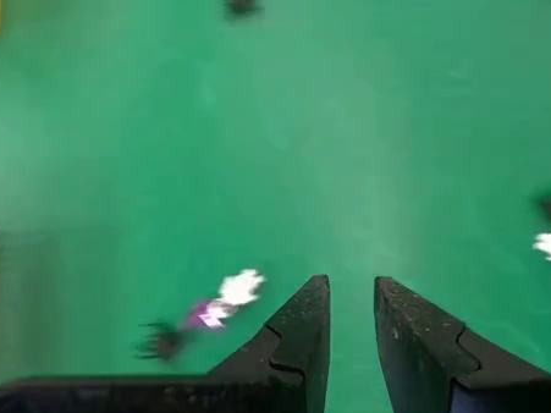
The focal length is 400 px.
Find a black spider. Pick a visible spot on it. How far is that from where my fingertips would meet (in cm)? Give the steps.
Where the fingertips would meet: pixel (353, 293), depth ≈ 11.0 cm
Black spider: pixel (163, 343), depth ≈ 24.9 cm
Ahead = object depth - fingertip depth = 24.9 - 11.0 = 13.9 cm
Right of the fingertips ≈ -10.8 cm
Down from the fingertips ≈ 5.7 cm
Distance = √(ahead² + right² + down²) = √(13.9² + (-10.8)² + 5.7²) = 18.5 cm
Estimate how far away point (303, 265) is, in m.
0.261
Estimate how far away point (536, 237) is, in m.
0.269
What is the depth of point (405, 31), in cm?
29.3
